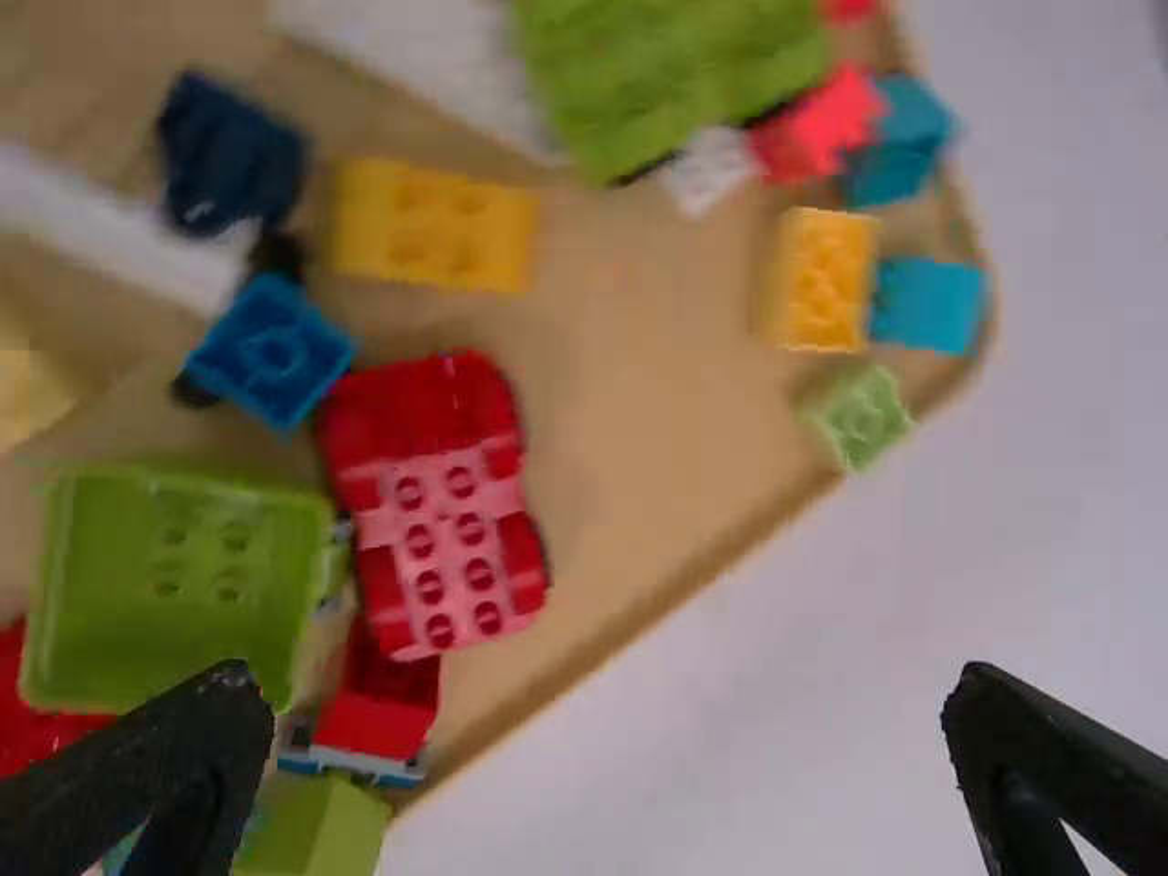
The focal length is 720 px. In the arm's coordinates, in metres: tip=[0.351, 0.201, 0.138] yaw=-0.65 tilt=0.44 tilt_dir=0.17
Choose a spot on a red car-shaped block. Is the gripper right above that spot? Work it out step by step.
Red car-shaped block: pixel (442, 502)
Spot straight below the gripper: (469, 499)
Error right in the picture ≈ -0.007 m
Error up in the picture ≈ 0.000 m
Picture right, in the arm's axes = (cos(yaw), sin(yaw)) = (cos(-0.65), sin(-0.65)) = (0.796, -0.605)
Picture up, in the arm's axes = (-sin(yaw), cos(yaw)) = (0.605, 0.796)
Move = error right · picture right + error up · picture up = -0.007 · (0.796, -0.605) + 0.000 · (0.605, 0.796) = (-0.006, 0.004) m
New position = tip + move = (0.351, 0.201) + (-0.006, 0.004) = (0.345, 0.205) m
Length of the move = √((-0.006)² + 0.004²) = 0.007 m
Lined up (within 0.02 m)? 0.007 < 0.02, so yes
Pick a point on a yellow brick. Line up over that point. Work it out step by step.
Yellow brick: pixel (433, 221)
Spot straight below the gripper: (469, 499)
Error right in the picture ≈ -0.007 m
Error up in the picture ≈ 0.084 m
Picture right, in the arm's axes = (cos(yaw), sin(yaw)) = (cos(-0.65), sin(-0.65)) = (0.796, -0.605)
Picture up, in the arm's axes = (-sin(yaw), cos(yaw)) = (0.605, 0.796)
Move = error right · picture right + error up · picture up = -0.007 · (0.796, -0.605) + 0.084 · (0.605, 0.796) = (0.045, 0.071) m
New position = tip + move = (0.351, 0.201) + (0.045, 0.071) = (0.396, 0.272) m
Length of the move = √(0.045² + 0.071²) = 0.084 m
Already lined up (within 0.02 m)? 0.084 ≥ 0.02, so no
